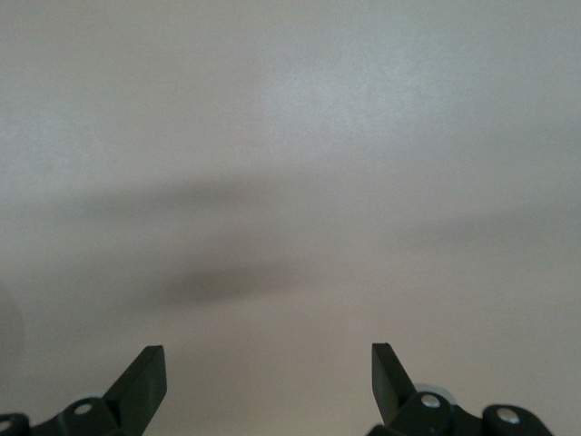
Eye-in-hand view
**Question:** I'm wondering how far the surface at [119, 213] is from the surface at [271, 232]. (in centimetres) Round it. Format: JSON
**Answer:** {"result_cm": 16}

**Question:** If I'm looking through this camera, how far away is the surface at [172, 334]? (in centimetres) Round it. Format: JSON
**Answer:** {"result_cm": 39}

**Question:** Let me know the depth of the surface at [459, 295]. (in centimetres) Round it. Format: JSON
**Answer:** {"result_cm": 39}

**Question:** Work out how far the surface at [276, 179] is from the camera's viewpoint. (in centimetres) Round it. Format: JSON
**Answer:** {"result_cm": 36}

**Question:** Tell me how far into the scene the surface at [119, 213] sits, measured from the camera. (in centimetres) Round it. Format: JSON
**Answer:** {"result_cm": 36}

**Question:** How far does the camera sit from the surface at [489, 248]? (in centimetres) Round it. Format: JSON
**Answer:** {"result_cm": 38}

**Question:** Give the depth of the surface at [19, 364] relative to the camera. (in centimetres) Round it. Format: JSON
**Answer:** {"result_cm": 40}

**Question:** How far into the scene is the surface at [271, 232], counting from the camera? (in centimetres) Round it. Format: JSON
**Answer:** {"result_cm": 37}

